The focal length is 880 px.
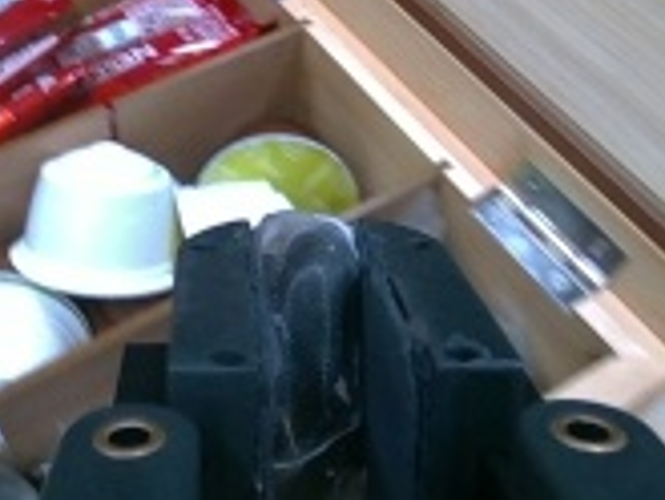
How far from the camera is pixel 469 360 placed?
0.267 feet

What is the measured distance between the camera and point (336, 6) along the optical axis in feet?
0.918

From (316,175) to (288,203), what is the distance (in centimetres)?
1.8

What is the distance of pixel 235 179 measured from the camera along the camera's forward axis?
10.39 inches

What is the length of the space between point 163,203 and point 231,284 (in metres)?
0.153

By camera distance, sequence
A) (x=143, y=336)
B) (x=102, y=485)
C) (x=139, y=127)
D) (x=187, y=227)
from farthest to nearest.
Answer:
(x=139, y=127) > (x=187, y=227) > (x=143, y=336) > (x=102, y=485)

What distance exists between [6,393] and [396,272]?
0.135 metres

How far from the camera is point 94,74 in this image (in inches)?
10.93

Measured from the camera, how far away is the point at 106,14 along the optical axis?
0.300 m

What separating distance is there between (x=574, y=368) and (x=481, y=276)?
0.114 ft

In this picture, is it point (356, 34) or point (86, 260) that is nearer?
point (86, 260)

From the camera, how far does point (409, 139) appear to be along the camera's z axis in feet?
0.835

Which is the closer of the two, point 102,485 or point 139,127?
point 102,485

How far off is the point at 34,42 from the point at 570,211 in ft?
0.546

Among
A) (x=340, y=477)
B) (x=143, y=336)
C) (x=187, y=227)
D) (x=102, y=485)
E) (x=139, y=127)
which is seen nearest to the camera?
(x=102, y=485)

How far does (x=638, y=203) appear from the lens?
226 mm

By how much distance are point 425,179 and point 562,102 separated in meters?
0.044

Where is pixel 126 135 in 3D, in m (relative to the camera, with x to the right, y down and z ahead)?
(-0.063, -0.035, 0.261)

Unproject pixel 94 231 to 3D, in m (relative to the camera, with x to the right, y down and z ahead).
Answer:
(-0.065, -0.005, 0.232)

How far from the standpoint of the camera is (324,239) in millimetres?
109

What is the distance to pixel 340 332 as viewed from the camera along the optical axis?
3.98 inches

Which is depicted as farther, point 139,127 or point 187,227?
point 139,127

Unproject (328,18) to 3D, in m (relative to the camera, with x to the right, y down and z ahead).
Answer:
(-0.002, -0.074, 0.279)
